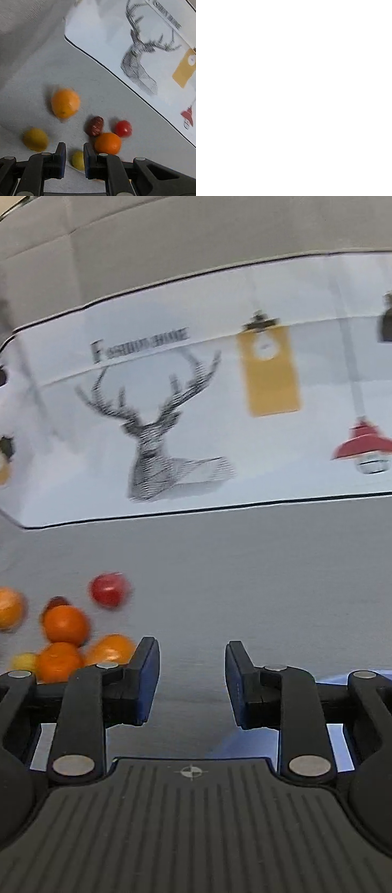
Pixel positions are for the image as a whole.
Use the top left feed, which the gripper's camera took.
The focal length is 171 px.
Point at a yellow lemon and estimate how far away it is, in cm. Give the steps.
Pixel: (35, 139)
Edge pixels: (22, 134), (48, 144)
Size in the image = sqrt((48 - 22)^2 + (144 - 134)^2) = 28 px
Actual size ≈ 3.2 cm
Depth = focal length * actual size / size in the image = 171 * 3.2 / 28 = 19.5 cm
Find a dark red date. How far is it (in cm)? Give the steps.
Pixel: (95, 125)
Edge pixels: (90, 136), (100, 116)
Size in the image = sqrt((100 - 90)^2 + (136 - 116)^2) = 22 px
Actual size ≈ 3.3 cm
Depth = focal length * actual size / size in the image = 171 * 3.3 / 22 = 25.6 cm
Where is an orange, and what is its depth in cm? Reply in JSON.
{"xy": [108, 143], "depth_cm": 22.7}
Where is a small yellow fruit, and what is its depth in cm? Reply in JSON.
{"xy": [78, 160], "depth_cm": 21.0}
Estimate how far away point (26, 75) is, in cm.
23.1
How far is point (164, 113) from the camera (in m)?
0.394
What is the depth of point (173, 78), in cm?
41.4
